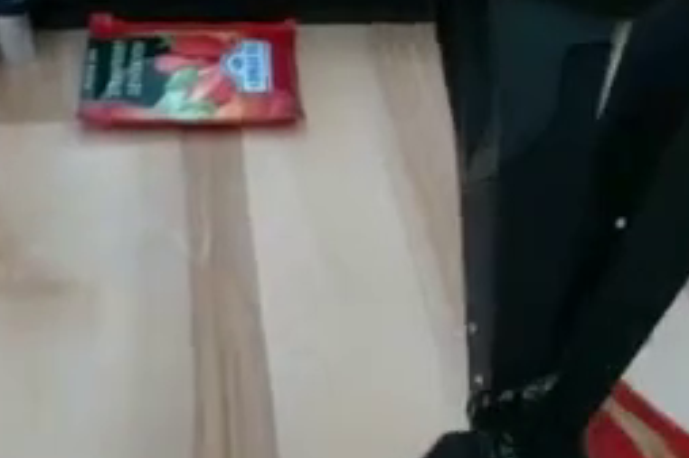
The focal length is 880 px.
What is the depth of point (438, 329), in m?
0.251
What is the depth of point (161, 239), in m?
0.263
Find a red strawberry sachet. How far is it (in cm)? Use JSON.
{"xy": [172, 71], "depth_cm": 31.3}
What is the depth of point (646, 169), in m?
0.111
